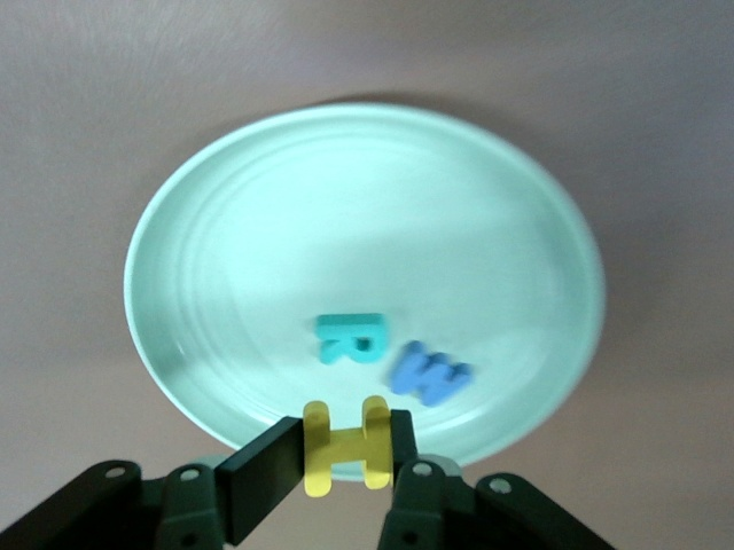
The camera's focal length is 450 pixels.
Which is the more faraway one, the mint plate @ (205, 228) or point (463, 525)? the mint plate @ (205, 228)
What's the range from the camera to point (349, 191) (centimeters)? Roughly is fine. 18 centimeters
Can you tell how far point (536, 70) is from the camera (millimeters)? 157 millimeters
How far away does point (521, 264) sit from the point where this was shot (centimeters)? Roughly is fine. 19 centimeters
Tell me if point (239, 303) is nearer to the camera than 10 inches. yes
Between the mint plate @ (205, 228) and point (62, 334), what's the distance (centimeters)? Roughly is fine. 11 centimeters
